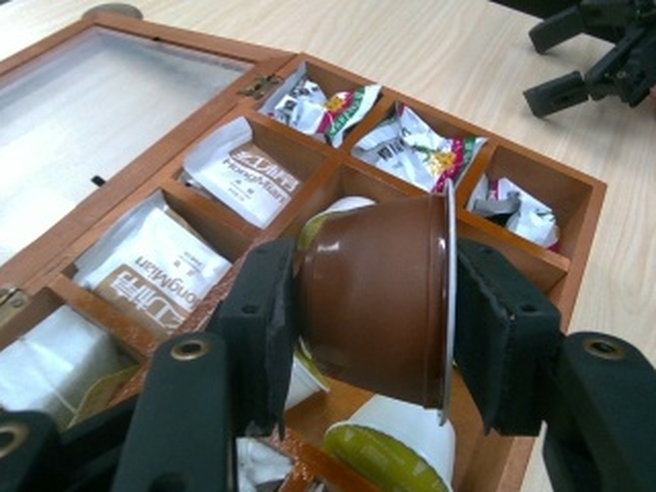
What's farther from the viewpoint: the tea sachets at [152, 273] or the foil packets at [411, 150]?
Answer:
The foil packets.
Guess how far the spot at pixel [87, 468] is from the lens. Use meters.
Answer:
Roughly 0.063 m.
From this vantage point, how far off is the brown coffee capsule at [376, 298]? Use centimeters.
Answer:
Roughly 8.7 cm.
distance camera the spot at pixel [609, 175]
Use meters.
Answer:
Roughly 0.309 m.
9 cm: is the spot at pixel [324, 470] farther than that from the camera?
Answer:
Yep.
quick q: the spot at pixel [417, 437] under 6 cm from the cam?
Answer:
Nope.
